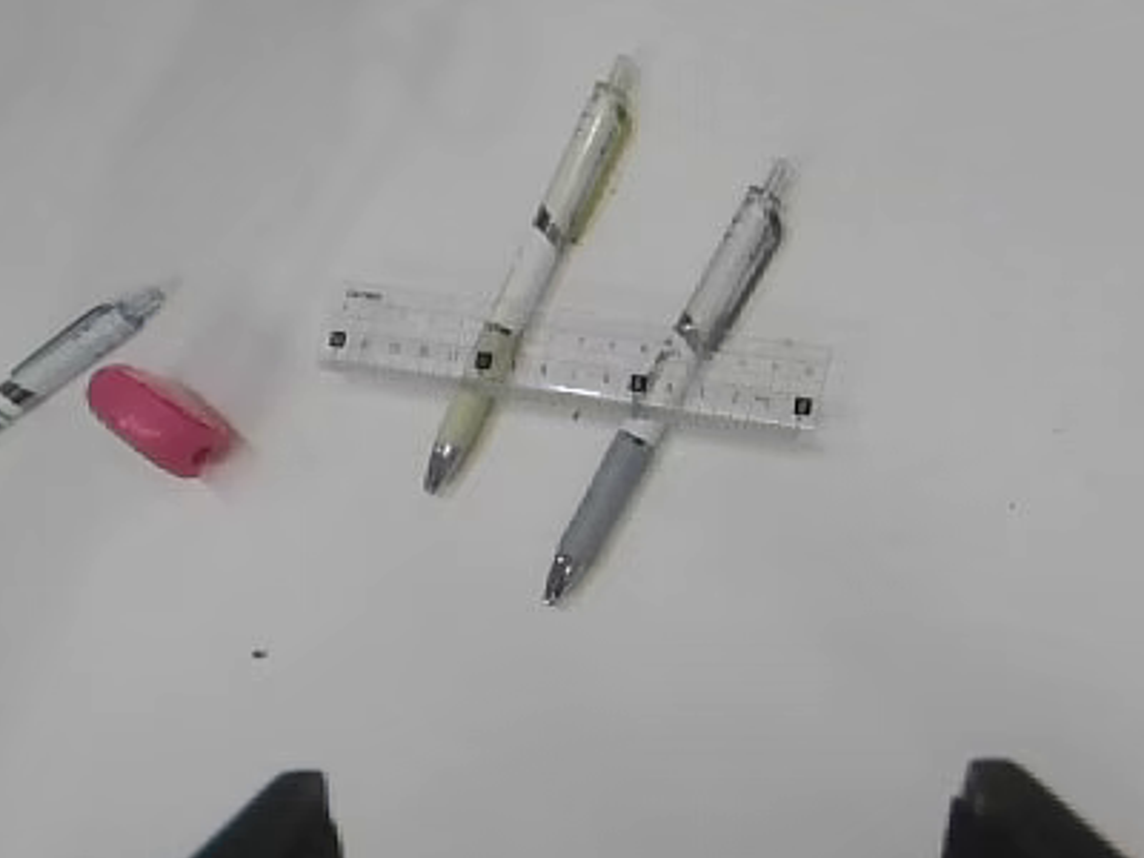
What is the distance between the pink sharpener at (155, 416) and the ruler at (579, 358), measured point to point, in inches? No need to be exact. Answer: 5
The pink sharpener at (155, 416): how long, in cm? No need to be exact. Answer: 4
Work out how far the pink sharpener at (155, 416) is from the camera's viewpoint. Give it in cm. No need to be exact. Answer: 43
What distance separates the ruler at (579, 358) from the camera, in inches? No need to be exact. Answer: 17
